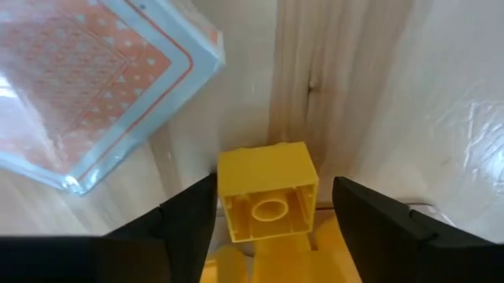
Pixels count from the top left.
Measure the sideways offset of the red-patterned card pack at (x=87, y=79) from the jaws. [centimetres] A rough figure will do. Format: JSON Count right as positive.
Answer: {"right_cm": -5}
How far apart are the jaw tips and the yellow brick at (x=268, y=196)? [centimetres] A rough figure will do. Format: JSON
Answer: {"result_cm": 2}
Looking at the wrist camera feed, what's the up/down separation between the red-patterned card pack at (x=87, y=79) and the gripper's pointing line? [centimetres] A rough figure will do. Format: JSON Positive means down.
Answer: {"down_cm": -5}
